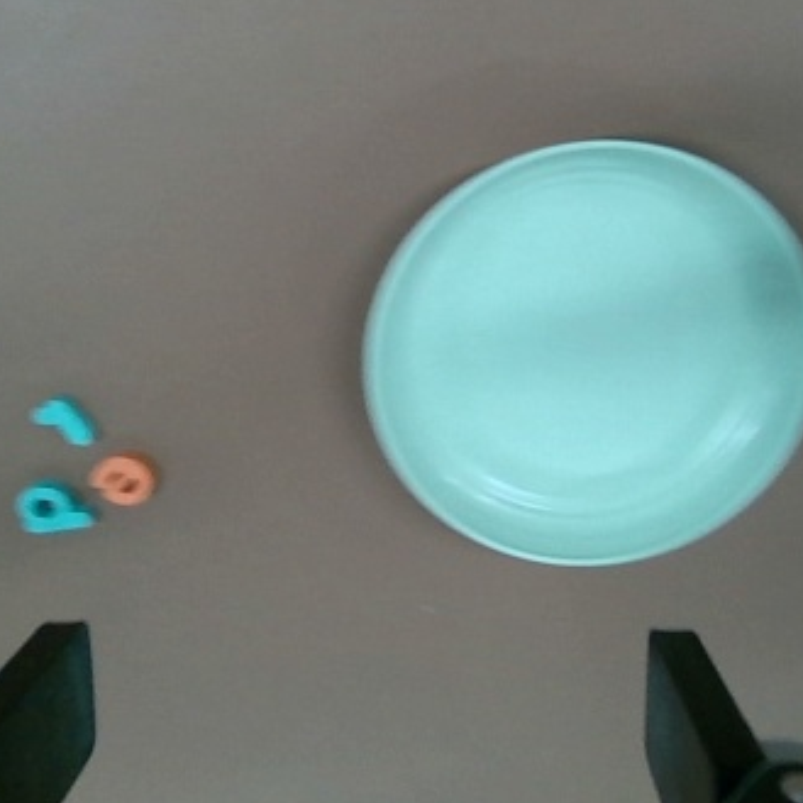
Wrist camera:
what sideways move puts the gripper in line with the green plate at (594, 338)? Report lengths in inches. The off-center distance of the green plate at (594, 338) from the gripper centerline is 3.3 inches to the right.
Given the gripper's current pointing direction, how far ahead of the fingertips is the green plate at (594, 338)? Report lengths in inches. Along the gripper's pointing direction, the green plate at (594, 338) lies ahead of the fingertips by 10.7 inches.
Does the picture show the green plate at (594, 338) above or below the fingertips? The green plate at (594, 338) appears above the fingertips in the picture.
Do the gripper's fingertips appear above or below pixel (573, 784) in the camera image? The gripper's fingertips appear above pixel (573, 784) in the camera image.
